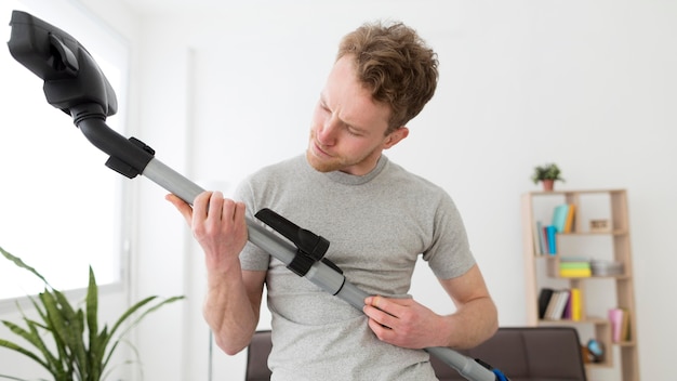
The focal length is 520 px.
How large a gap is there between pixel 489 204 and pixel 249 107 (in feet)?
6.48

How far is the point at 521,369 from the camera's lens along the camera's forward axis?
203 cm

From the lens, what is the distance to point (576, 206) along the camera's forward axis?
11.3 feet

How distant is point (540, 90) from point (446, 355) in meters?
3.25

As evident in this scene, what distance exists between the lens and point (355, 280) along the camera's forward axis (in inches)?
42.1

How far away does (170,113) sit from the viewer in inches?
157

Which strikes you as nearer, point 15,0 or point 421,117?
point 15,0

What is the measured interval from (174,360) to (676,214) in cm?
377

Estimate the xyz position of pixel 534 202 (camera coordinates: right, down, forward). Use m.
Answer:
(1.43, 0.09, 3.78)

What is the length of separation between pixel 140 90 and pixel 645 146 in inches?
150

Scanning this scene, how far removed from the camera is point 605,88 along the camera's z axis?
383 cm

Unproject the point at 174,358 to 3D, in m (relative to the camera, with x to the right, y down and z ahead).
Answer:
(-1.21, 1.24, 3.84)

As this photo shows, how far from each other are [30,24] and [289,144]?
3.24m

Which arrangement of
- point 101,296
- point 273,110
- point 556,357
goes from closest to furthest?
point 556,357 → point 101,296 → point 273,110

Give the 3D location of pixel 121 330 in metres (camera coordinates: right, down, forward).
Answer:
(-1.53, 0.99, 3.67)

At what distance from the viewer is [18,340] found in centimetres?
261

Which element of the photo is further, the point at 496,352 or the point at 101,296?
the point at 101,296

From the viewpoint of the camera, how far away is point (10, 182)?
8.46 ft

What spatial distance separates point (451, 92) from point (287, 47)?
1.32 m

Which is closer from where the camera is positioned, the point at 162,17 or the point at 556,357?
the point at 556,357

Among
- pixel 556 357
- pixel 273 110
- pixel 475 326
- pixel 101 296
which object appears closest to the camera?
pixel 475 326

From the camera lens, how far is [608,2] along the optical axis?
3.87m

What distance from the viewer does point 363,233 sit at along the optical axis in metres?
1.08
